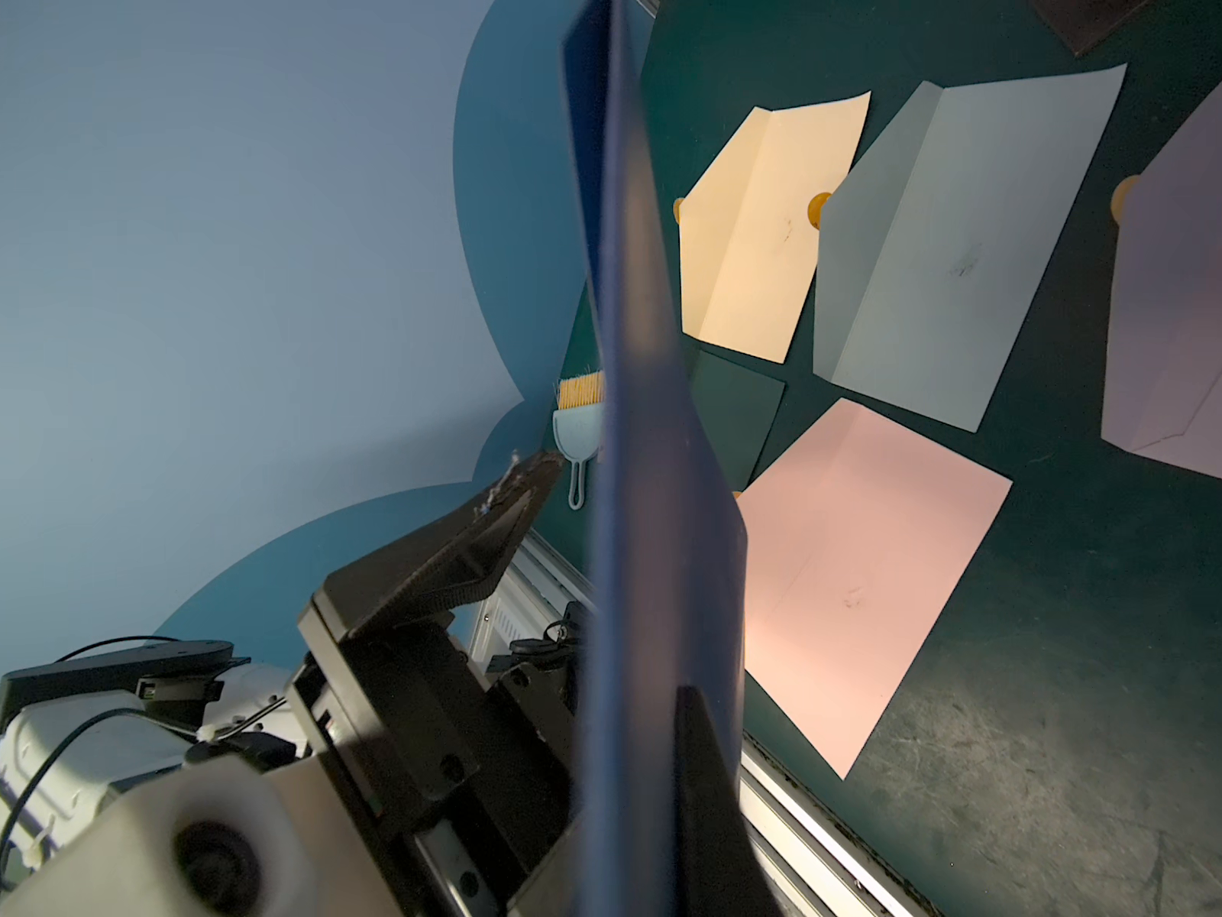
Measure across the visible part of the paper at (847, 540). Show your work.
Physical size ~ 21.7 cm
Opposite edges: (763, 689), (910, 432)
Size in the image = sqrt((910 - 763)**2 + (689 - 432)**2) = 296 px
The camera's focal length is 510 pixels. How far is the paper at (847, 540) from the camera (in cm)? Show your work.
Distance = focal length * physical size / size in the image = 510 * 21.7 / 296 = 37.4 cm
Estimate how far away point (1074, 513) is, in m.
0.292
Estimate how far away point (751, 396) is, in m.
0.471
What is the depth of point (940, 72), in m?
0.391
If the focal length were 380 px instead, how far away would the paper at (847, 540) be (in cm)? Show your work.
Distance = focal length * physical size / size in the image = 380 * 21.7 / 296 = 27.9 cm
